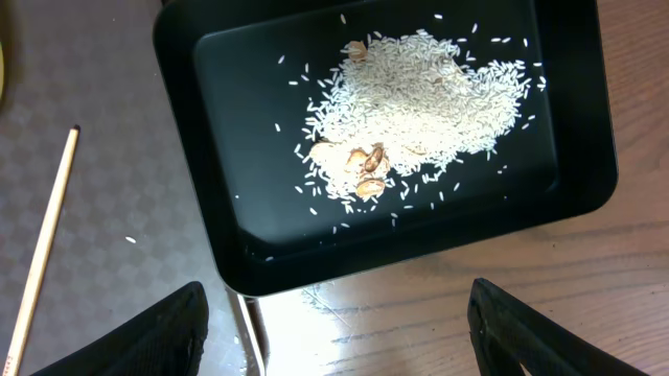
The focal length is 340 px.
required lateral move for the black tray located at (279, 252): Left.
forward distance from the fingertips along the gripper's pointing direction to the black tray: 13.7 cm.
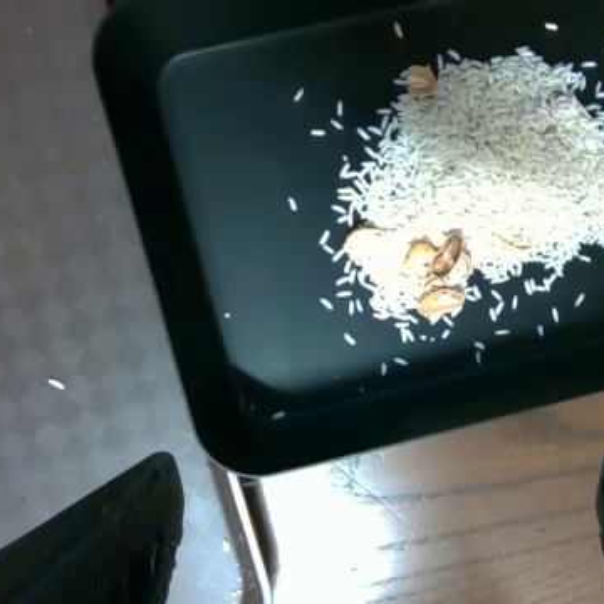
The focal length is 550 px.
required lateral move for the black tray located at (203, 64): Left.
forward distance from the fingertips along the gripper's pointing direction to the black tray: 18.1 cm.
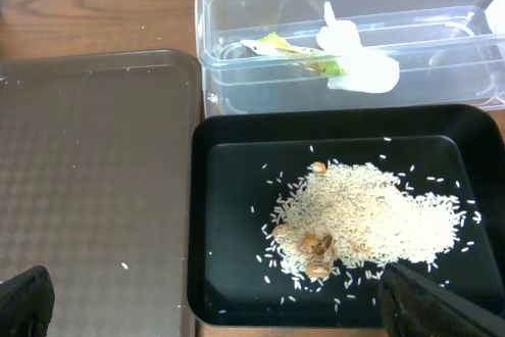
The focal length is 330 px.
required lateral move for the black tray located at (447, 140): Right.
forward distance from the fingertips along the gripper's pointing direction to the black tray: 24.1 cm.
